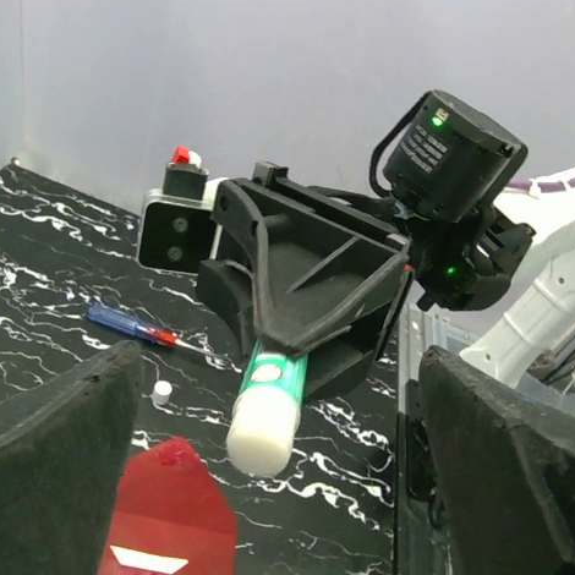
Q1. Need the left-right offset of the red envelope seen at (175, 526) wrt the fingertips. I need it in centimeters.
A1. left: 10.7 cm

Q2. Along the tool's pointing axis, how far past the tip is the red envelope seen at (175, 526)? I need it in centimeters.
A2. 6.8 cm

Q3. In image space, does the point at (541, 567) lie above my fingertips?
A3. no

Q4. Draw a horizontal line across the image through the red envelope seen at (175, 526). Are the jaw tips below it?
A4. no

